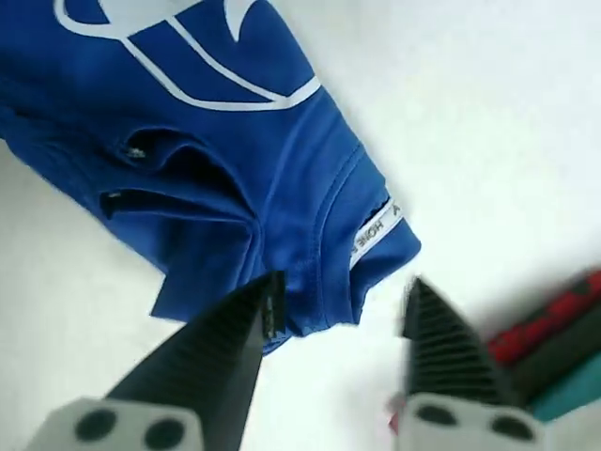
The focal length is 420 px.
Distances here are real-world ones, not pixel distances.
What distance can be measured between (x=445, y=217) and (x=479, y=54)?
0.076m

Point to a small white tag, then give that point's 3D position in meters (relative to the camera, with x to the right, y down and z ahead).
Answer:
(375,225), at (0.029, 0.000, 0.190)

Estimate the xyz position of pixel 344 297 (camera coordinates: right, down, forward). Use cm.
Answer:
(1.5, 3.2, 19.2)

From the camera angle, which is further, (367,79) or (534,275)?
(534,275)

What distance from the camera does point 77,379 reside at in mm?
224

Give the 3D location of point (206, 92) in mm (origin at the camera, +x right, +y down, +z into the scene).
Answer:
(-43, -56, 177)

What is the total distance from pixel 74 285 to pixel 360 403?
0.165 metres

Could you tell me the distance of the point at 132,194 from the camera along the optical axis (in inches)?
6.87

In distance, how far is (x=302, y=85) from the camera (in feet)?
0.573

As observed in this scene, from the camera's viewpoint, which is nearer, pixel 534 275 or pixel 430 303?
pixel 430 303

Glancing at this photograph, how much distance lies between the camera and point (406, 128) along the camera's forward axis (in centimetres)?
19.7

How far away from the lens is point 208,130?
179 mm

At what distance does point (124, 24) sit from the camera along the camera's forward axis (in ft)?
0.557

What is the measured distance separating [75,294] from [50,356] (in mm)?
39

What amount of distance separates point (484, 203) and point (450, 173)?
25mm

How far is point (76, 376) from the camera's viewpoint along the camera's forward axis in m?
0.223

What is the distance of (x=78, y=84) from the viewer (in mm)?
174

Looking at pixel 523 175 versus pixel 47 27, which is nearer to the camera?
pixel 47 27
